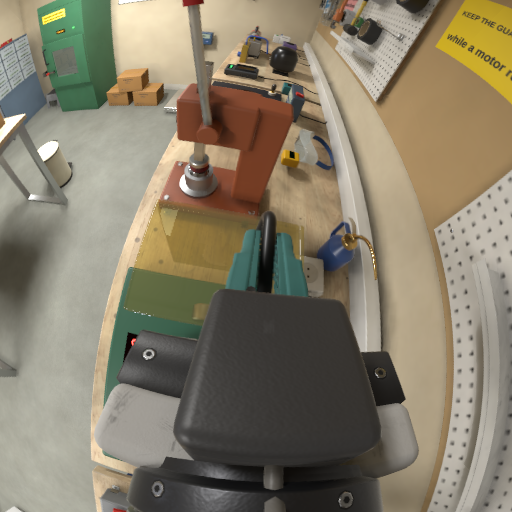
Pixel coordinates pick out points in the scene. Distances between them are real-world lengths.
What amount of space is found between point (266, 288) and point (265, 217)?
0.172 feet

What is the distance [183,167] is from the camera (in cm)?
58.3

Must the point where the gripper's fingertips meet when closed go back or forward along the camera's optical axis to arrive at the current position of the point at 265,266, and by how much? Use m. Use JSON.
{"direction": "back", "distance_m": 0.025}

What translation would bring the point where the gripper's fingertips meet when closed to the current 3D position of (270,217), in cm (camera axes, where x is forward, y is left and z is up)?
(-0.9, -0.2, 1.6)

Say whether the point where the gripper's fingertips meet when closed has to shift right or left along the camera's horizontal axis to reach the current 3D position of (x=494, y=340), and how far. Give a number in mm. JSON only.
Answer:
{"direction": "right", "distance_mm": 247}

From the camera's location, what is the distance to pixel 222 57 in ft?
6.127

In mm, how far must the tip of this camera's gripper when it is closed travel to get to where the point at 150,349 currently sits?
124

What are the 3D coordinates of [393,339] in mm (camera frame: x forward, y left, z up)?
(444, -324, -197)

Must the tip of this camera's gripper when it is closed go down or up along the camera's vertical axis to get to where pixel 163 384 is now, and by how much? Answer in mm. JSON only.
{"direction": "down", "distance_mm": 43}

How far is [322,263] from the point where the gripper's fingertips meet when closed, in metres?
0.407

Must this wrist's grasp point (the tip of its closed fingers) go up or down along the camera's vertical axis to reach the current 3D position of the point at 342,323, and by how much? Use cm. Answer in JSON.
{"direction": "down", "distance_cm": 2.5}

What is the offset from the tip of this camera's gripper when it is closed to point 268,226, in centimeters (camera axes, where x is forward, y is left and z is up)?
(-1.3, 0.0, 0.9)

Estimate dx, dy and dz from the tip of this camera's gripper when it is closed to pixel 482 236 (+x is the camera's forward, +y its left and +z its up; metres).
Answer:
(0.066, -0.353, 0.020)

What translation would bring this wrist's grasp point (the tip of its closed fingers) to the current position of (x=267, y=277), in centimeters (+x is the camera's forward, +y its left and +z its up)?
(-2.8, 0.1, -2.4)

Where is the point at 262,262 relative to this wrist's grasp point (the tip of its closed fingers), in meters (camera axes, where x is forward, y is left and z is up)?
(-0.023, 0.004, -0.015)

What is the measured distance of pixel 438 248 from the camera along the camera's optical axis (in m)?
0.352

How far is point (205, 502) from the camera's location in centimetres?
1.9

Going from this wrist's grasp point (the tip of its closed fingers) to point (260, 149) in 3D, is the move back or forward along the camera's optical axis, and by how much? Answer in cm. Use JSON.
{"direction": "forward", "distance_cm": 24.9}
